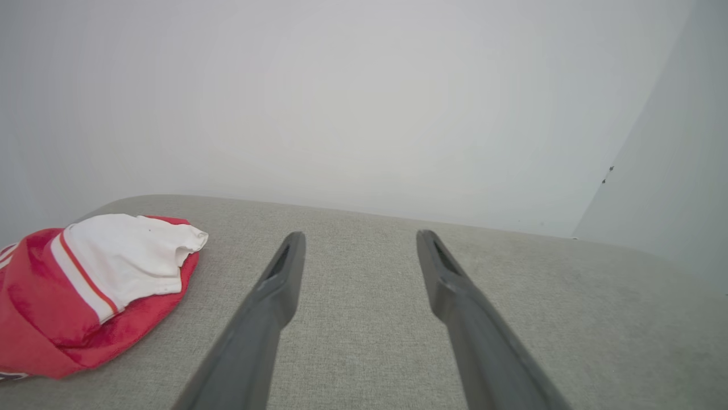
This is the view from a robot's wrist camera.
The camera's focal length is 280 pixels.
1. in the picture how much farther away the point at [74, 90] is than the point at [563, 387]
Round it.
About 26 cm.
2. Compare the depth of the point at [281, 290] and the point at [164, 246]; which is closer to the camera?
The point at [281, 290].
3. What's the camera depth reading for the point at [612, 60]? Round it.
About 56 cm.
4. I'd like to know which is nearer the camera: the point at [227, 343] or the point at [294, 216].
The point at [227, 343].
5. Between the point at [74, 90] and the point at [294, 216], how far is it? Round it.
About 50 cm.
